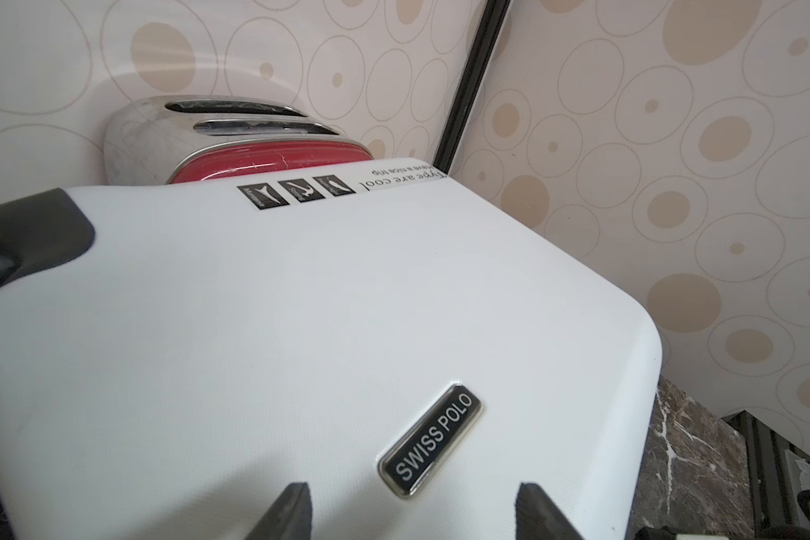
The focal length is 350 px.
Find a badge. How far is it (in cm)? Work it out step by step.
Location: (430, 440)
Endpoints: (414, 426), (444, 452)
Apparent size = sqrt((444 - 414)^2 + (452 - 426)^2) = 40 px
Actual size: about 1.4 cm
Distance = focal length * actual size / apparent size = 350 * 1.4 / 40 = 12.2 cm
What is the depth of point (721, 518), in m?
0.429
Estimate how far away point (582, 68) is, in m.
0.601
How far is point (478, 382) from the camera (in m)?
0.160
